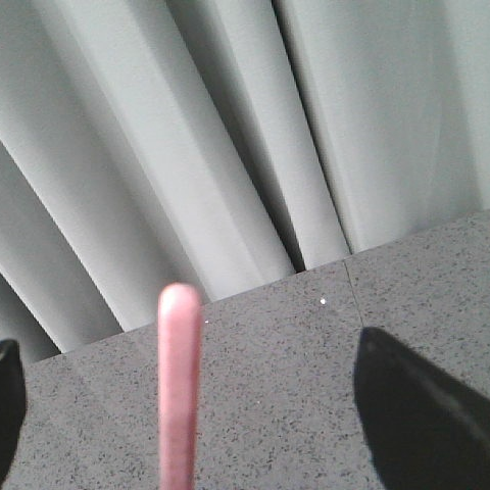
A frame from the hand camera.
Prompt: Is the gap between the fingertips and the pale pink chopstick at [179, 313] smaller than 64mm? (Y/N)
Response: Y.

